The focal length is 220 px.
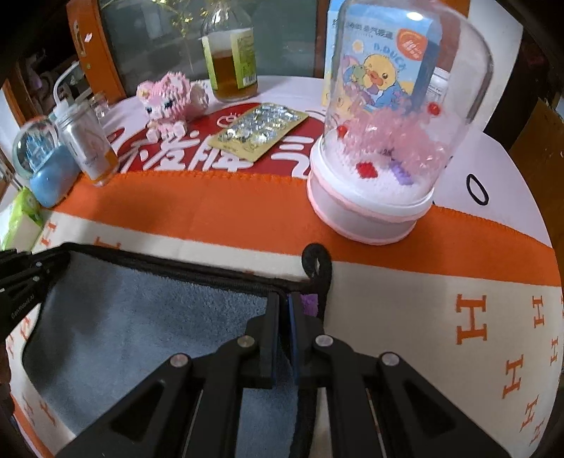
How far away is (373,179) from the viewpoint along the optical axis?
130 mm

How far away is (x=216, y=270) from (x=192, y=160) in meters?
0.139

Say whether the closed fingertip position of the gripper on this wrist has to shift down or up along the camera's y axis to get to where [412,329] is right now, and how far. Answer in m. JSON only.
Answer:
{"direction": "down", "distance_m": 0.027}

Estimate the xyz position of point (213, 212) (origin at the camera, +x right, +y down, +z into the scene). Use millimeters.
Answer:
(-58, -25, 174)

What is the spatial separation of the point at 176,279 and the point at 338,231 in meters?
0.124

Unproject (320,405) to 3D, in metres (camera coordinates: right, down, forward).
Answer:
(0.024, 0.103, 0.106)

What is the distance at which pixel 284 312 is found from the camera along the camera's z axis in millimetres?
112

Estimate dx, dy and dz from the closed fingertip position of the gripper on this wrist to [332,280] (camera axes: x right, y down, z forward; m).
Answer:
(0.033, -0.010, 0.015)

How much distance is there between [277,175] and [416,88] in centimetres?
14.5

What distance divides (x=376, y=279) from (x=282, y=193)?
10.4 cm

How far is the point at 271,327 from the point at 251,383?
0.097ft

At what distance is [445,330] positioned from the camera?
0.123 metres

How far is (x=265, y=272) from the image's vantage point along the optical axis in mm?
148

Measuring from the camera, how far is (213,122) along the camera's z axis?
24.7 centimetres

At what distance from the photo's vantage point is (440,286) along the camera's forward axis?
13.9 cm

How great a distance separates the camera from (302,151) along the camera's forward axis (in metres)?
0.211

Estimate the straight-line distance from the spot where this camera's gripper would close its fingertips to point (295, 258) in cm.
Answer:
3.6

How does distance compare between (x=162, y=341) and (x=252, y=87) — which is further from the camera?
(x=252, y=87)

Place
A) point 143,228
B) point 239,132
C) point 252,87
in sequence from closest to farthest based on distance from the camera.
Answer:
point 143,228 → point 239,132 → point 252,87

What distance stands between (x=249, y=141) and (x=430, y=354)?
26.0 cm

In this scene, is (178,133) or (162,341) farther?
(178,133)

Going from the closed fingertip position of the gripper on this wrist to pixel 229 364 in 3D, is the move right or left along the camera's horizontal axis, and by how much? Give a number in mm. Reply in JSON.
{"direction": "left", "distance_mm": 19}

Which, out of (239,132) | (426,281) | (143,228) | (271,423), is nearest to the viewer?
(271,423)

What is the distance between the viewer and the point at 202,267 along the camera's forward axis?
143mm

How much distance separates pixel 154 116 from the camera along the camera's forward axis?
201 mm

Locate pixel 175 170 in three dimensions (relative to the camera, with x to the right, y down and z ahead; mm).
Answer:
(-116, -77, 202)

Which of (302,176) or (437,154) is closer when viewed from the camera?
(437,154)
